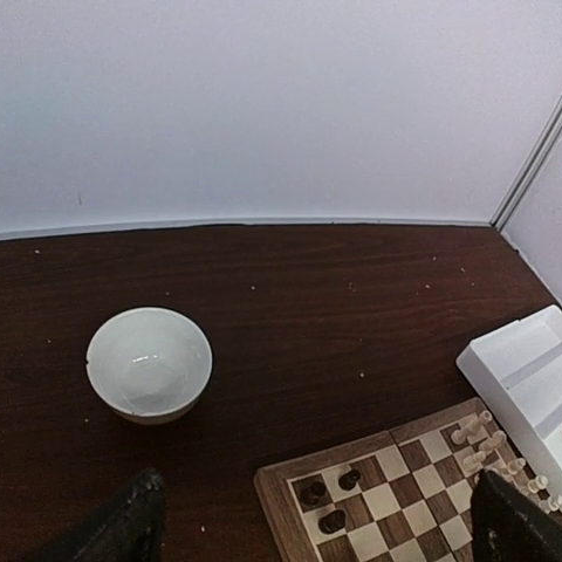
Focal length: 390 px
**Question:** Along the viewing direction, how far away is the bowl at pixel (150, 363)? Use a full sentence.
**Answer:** The distance between the camera and the bowl comes out to 370 mm.

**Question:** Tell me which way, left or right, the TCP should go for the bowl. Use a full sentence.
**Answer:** The bowl lies to the gripper's left.

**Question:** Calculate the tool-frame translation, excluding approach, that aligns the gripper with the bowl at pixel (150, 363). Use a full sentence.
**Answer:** It's 170 mm left and 131 mm down in the gripper's frame.

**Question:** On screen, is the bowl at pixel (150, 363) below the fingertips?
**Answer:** No.

